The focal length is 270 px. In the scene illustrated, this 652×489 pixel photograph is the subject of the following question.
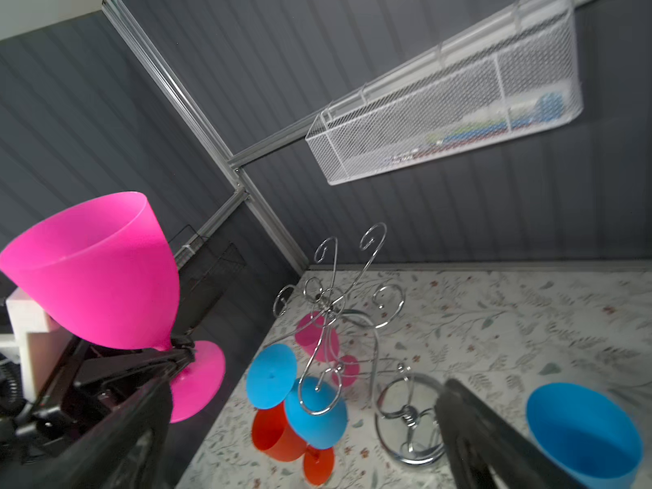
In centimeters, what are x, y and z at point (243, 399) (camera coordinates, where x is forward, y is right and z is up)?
(77.3, -24.0, -41.1)

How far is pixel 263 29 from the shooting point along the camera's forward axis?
55.0cm

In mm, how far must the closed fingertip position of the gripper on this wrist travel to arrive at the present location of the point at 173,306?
154

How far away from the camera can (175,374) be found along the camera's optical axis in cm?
23.8

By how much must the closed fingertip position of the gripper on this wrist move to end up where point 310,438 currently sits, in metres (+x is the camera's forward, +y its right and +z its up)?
(0.302, -0.018, -0.210)

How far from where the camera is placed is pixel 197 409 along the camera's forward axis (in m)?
0.243

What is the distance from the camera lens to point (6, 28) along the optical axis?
513 mm

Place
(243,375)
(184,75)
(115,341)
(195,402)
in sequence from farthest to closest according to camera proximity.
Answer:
(243,375), (184,75), (195,402), (115,341)

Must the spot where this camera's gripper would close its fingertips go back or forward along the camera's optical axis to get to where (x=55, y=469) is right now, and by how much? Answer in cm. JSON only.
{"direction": "back", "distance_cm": 3.9}

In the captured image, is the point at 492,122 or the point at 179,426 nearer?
the point at 492,122

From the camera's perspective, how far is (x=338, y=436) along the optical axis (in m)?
0.417

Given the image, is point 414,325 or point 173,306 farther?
point 414,325

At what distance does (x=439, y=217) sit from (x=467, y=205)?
72mm

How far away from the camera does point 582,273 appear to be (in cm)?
56.2

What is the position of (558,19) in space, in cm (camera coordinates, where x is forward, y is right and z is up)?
(29.8, 23.9, 21.7)

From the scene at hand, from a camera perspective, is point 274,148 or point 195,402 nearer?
point 195,402

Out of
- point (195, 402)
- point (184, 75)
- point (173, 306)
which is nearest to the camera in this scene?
point (173, 306)

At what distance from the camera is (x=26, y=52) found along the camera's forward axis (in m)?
0.546

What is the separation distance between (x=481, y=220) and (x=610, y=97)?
0.274 metres

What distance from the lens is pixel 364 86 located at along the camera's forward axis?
0.528 metres

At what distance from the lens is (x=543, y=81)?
0.347 meters

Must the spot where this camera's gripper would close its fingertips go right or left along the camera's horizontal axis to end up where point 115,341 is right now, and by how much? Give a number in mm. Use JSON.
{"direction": "left", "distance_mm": 135}

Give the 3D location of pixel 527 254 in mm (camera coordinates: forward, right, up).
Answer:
(650, 449, -20)

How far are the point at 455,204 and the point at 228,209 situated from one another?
0.650 meters

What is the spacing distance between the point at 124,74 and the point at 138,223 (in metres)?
0.788

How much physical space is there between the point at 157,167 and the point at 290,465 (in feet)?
2.517

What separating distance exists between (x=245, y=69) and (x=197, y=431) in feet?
3.043
